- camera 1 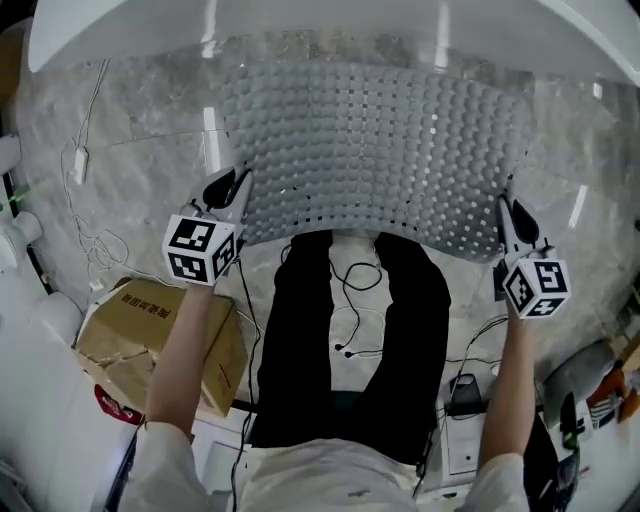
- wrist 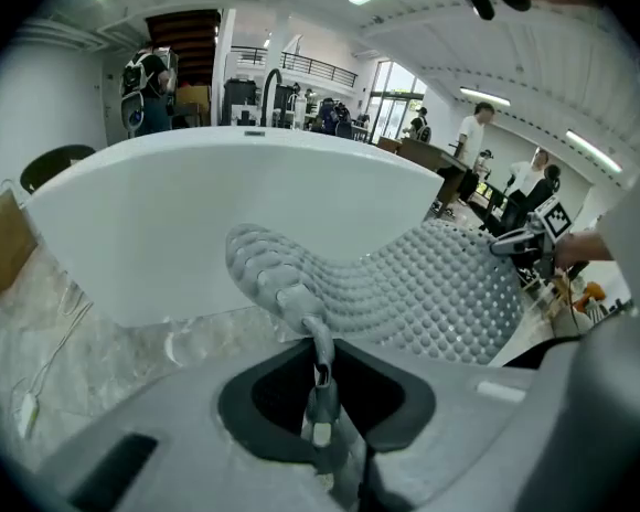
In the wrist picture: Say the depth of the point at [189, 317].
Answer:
About 52.6 centimeters.
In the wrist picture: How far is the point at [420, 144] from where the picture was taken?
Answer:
About 128.0 centimeters.
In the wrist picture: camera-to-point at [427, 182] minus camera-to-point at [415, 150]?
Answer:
About -77.0 centimeters.
